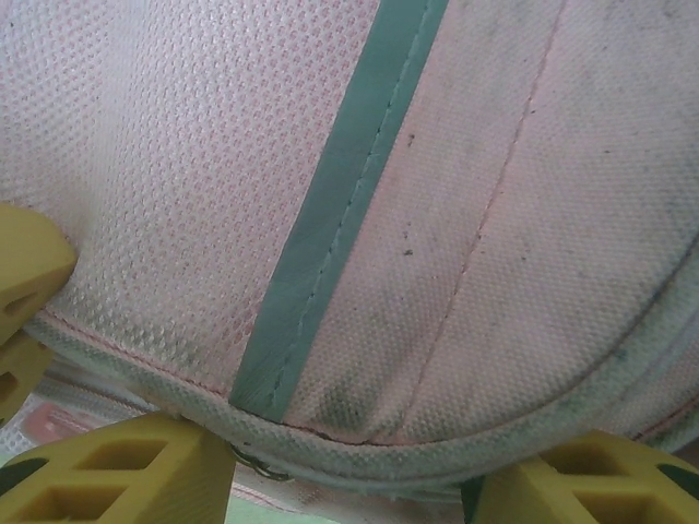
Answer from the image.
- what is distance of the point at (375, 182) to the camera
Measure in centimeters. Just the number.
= 6.6
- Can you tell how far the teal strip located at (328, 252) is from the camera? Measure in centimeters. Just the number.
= 6.5
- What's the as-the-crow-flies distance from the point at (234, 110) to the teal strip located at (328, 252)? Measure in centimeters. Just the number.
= 2.9
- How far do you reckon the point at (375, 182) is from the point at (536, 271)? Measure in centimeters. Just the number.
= 2.8
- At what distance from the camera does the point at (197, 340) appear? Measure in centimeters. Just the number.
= 6.8
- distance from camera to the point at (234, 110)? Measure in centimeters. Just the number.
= 7.1
